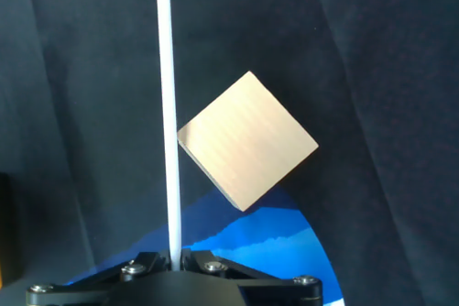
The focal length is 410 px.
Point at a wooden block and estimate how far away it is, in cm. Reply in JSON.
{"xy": [244, 139], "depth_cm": 23.9}
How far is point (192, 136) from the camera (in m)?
0.241
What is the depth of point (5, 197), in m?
0.296
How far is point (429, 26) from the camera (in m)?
0.303
